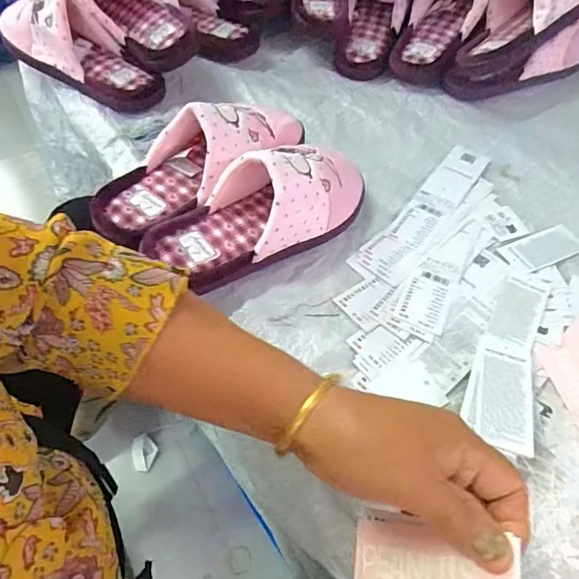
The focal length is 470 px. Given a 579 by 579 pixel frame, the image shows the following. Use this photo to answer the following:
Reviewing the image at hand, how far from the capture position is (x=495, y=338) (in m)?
0.41

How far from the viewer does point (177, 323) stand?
278 millimetres

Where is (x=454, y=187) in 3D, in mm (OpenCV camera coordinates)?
(183, -113, 527)

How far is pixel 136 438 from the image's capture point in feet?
2.80

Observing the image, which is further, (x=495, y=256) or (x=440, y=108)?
(x=440, y=108)

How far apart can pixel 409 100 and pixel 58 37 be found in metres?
0.43

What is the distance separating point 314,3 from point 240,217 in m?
0.38

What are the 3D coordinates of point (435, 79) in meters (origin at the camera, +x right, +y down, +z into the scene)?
(0.190, -0.275, 0.618)

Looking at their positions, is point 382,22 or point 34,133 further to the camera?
point 34,133

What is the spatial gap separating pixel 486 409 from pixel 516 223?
236mm

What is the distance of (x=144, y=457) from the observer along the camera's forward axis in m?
0.83

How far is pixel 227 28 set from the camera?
616 millimetres

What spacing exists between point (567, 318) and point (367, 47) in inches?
17.23

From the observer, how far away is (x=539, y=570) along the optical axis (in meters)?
0.31

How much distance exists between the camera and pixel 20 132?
4.645 ft

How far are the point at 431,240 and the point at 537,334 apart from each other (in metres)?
0.13

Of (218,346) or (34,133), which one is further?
(34,133)

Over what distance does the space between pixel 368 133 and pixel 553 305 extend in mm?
285

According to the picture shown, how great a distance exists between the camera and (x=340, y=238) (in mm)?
472

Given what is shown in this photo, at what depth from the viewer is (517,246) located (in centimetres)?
48.9

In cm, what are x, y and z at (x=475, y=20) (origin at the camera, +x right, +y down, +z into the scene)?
(23.7, -34.3, 60.4)

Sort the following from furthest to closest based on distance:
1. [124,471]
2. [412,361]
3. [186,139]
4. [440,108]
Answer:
[124,471] → [440,108] → [186,139] → [412,361]

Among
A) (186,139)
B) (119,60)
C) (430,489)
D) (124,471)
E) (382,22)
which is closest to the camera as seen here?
(430,489)
